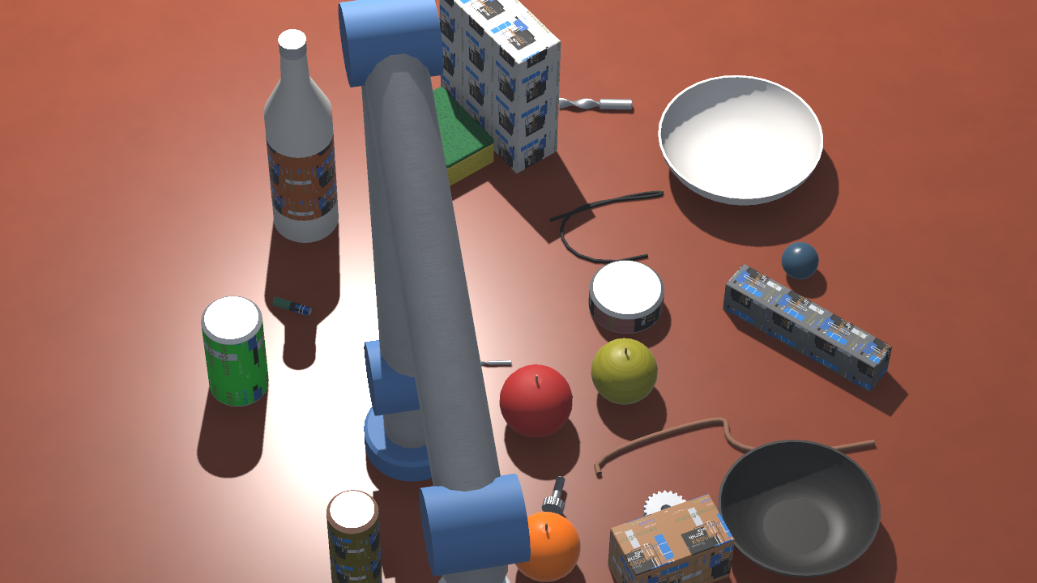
Could you estimate how far the can located at 235,351 is from the camera, in metres? Answer in JSON.
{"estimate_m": 2.87}
need distance the can located at 235,351 to the box located at 807,327
(in metres) Answer in JSON.
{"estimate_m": 0.63}
Judging from the image, how far is the surface at 386,449 from the surface at 341,5, in metres? Answer in JSON.
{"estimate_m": 0.59}
When you look at this picture and think about how far things are from the camera, which would you say is nearer, the box located at 807,327 or the surface at 341,5? Answer in JSON.
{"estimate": "surface at 341,5"}
hey which is further back, the surface at 437,467 or the surface at 386,449
Answer in JSON.
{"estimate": "surface at 386,449"}
Which is closer to the camera if you compare the surface at 430,134 and the surface at 746,121? Answer in JSON.
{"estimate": "surface at 430,134"}
Estimate the distance between the camera and the surface at 628,340. (in metres) Answer in JSON.
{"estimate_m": 2.94}
